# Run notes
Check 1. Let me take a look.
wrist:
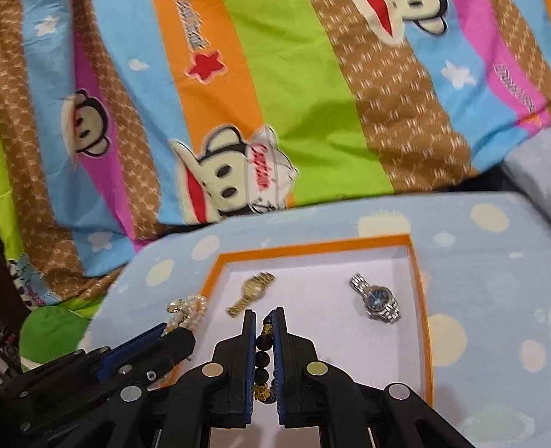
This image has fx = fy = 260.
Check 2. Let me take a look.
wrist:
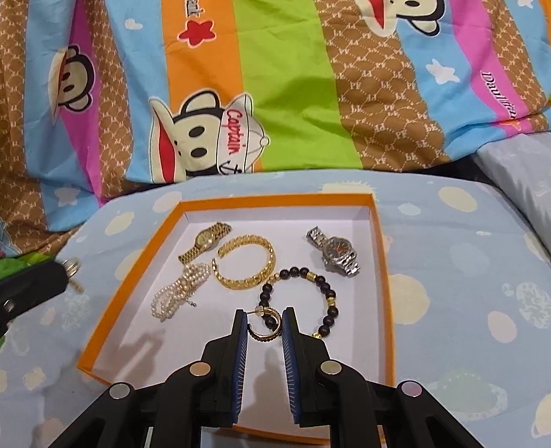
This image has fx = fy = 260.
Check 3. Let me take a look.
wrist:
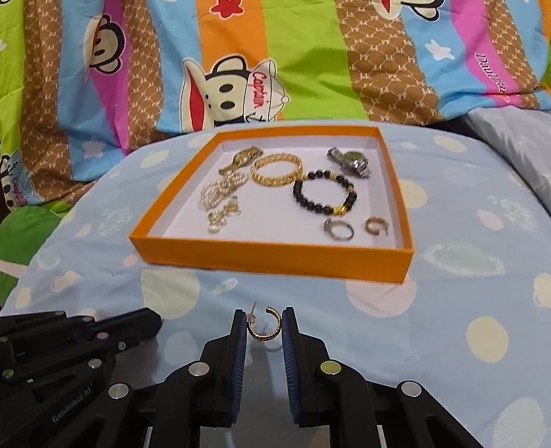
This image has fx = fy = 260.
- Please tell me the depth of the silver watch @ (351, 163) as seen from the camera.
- approx. 0.256m
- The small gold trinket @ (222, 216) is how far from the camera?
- approx. 0.243m
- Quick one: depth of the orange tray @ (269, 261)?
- approx. 0.169m
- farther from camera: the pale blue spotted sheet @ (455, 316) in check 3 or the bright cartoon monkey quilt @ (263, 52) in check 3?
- the bright cartoon monkey quilt
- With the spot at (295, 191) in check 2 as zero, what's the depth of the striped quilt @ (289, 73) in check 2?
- approx. 0.065m
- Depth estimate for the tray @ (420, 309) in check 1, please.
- approx. 0.179m
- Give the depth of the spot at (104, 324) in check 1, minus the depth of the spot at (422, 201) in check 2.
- 0.050m
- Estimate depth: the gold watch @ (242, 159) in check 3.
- approx. 0.309m
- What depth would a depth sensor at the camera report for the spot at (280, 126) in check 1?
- approx. 0.406m
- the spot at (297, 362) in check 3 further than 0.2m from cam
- no
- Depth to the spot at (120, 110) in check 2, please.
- approx. 0.464m
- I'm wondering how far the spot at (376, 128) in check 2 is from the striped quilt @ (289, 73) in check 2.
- approx. 0.162m
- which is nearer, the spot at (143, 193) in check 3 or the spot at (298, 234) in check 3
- the spot at (298, 234) in check 3
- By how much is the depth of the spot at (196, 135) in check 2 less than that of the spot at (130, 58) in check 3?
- 0.095m
